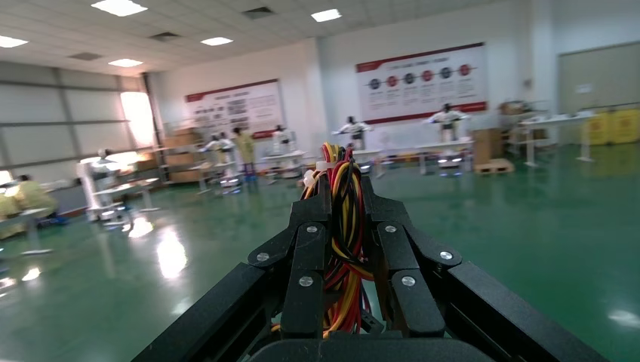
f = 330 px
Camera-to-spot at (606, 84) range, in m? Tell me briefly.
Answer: Maybe 8.2 metres.
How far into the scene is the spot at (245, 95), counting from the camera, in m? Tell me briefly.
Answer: Estimated at 9.7 metres.
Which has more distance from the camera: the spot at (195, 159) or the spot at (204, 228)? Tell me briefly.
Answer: The spot at (195, 159) is the farther one.
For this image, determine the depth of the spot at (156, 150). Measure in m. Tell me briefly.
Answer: The camera is 9.6 metres from the spot at (156, 150).
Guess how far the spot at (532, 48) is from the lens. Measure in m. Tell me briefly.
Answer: 8.2 metres from the camera.
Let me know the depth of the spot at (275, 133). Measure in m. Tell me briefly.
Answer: 9.1 metres.
